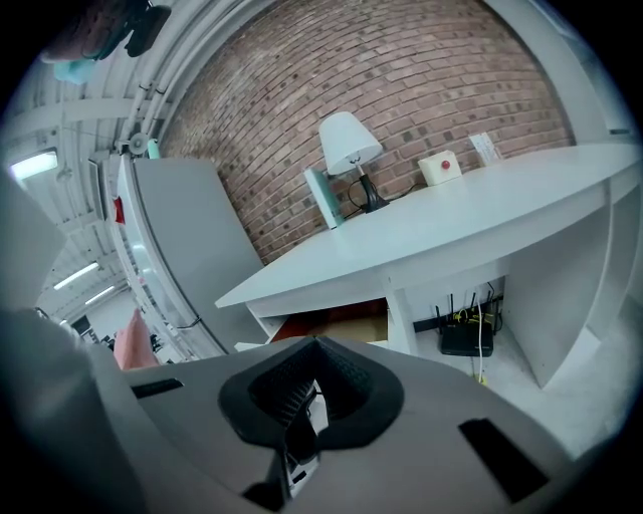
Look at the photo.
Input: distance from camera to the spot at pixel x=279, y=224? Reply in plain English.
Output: 79.9 cm, roughly.
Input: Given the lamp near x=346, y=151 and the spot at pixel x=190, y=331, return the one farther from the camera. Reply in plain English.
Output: It's the spot at pixel x=190, y=331.
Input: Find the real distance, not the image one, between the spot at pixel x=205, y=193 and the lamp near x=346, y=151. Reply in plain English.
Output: Looks like 71.9 cm.
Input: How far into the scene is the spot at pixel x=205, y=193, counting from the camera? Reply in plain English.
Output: Close to 64.1 cm.
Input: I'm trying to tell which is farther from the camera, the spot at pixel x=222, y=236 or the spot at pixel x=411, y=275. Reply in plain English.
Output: Farther: the spot at pixel x=222, y=236
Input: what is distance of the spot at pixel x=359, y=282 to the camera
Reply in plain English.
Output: Maybe 19.8 cm.
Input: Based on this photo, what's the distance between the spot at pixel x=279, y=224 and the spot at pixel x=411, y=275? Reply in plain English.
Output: My estimate is 74.1 cm.
